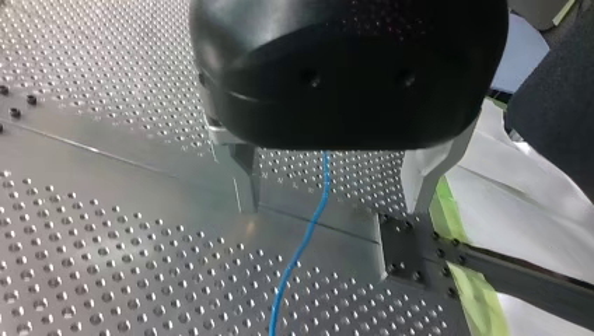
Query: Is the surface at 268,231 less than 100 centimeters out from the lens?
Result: Yep
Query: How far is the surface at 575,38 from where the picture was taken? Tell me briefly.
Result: The depth is 92.7 centimeters.
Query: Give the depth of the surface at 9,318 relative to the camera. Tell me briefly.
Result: Roughly 29.2 centimeters from the viewpoint.
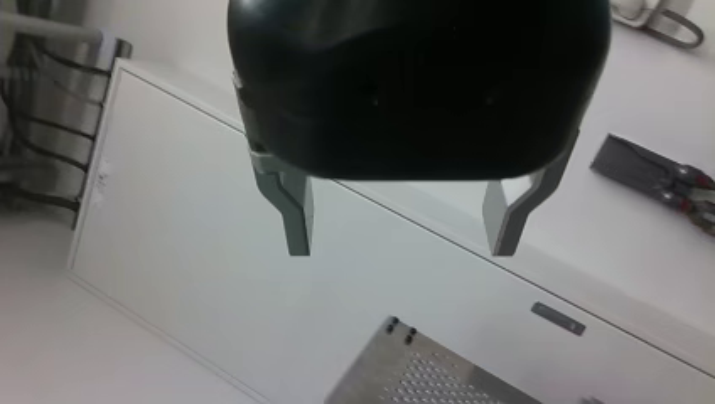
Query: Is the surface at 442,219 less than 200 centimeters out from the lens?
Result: Yep
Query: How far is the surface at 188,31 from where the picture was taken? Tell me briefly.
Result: The depth is 155.2 centimeters.
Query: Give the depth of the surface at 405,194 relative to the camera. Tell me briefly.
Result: Roughly 132.4 centimeters from the viewpoint.
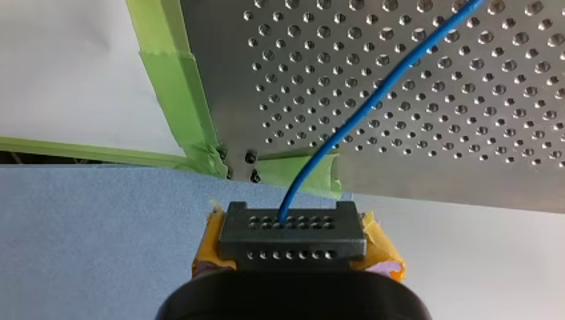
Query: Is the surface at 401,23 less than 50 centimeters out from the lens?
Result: Yep
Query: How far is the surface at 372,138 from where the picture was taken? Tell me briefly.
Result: The depth is 34.9 centimeters.
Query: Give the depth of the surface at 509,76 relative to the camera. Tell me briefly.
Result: Roughly 27.7 centimeters from the viewpoint.
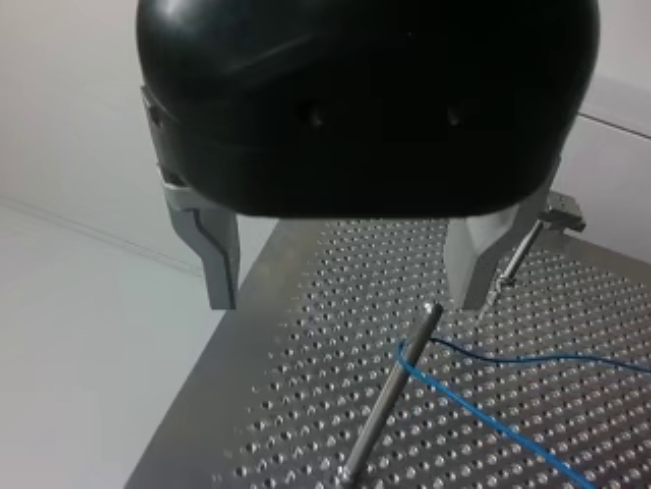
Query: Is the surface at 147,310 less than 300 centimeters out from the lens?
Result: Yep
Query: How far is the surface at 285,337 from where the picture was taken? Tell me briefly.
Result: The depth is 51.2 centimeters.
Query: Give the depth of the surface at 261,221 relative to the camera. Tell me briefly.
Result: Roughly 144.8 centimeters from the viewpoint.
